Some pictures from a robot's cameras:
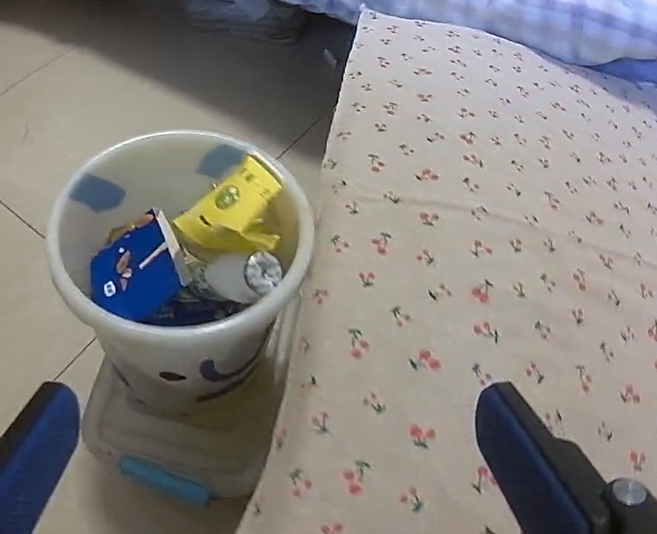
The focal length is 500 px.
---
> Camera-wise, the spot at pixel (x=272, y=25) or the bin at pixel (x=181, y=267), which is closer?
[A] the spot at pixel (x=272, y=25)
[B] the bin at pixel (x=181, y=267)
[B] the bin at pixel (x=181, y=267)
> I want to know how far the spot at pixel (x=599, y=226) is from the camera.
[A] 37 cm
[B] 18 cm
[A] 37 cm
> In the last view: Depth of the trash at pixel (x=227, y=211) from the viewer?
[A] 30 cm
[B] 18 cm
[A] 30 cm
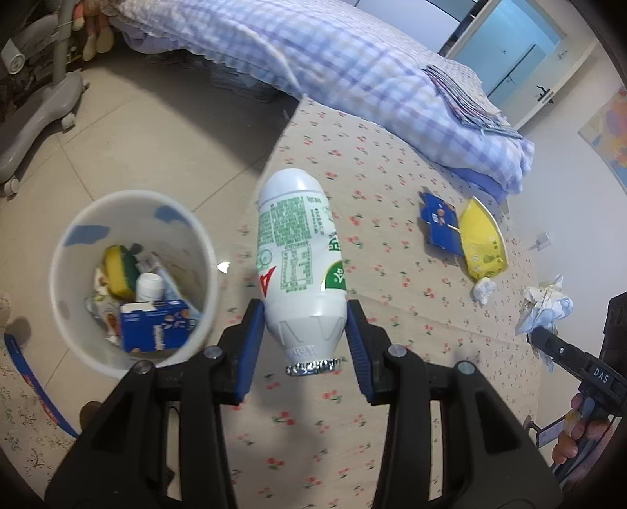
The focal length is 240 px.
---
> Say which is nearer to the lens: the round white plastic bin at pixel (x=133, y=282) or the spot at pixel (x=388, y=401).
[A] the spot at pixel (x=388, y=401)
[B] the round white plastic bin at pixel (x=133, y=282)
[A] the spot at pixel (x=388, y=401)
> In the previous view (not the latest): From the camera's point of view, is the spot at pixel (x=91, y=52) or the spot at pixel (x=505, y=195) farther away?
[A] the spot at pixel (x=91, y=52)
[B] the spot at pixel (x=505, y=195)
[A] the spot at pixel (x=91, y=52)
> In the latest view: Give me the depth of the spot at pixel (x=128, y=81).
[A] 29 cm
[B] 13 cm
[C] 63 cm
[C] 63 cm
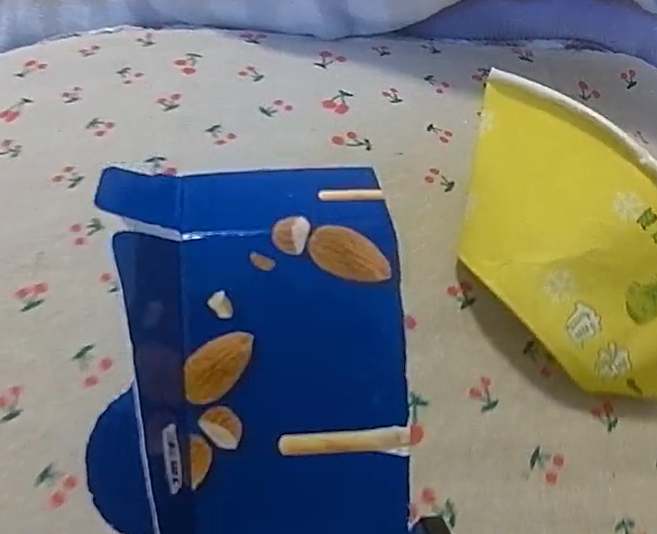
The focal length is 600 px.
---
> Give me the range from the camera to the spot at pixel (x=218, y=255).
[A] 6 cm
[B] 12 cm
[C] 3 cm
[B] 12 cm
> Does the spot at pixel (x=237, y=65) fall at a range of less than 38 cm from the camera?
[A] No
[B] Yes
[B] Yes
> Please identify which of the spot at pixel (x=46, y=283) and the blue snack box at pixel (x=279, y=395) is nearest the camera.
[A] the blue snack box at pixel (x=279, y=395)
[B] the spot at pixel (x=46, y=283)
[A] the blue snack box at pixel (x=279, y=395)
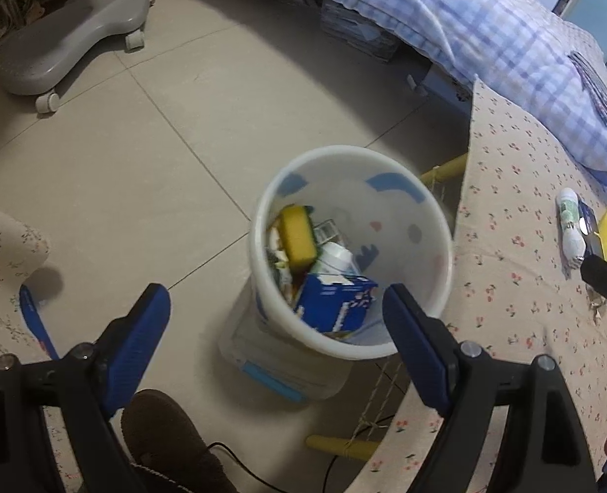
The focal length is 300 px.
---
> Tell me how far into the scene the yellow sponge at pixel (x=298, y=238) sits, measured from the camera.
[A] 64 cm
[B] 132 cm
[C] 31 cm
[C] 31 cm
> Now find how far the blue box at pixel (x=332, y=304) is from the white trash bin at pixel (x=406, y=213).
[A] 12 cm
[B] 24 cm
[A] 12 cm
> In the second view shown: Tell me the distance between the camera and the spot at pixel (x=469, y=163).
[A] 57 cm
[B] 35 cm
[B] 35 cm
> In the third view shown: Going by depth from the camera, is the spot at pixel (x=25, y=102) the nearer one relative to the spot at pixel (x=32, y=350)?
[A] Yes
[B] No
[B] No
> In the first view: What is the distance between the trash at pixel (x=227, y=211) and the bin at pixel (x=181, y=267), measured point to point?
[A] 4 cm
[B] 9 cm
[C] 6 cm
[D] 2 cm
[C] 6 cm
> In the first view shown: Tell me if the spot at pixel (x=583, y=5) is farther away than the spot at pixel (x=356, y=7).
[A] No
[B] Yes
[A] No
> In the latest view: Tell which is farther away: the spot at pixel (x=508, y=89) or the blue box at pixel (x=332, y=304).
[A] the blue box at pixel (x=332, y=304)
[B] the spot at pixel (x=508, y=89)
[B] the spot at pixel (x=508, y=89)
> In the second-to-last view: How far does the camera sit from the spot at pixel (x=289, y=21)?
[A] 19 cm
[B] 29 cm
[B] 29 cm
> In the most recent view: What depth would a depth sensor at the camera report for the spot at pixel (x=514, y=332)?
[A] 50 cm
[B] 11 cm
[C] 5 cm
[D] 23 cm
[D] 23 cm
